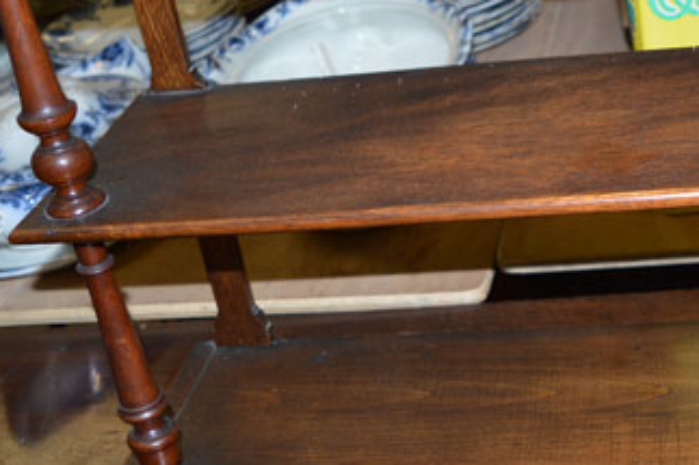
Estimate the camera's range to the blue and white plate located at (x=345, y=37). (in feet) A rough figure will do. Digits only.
4
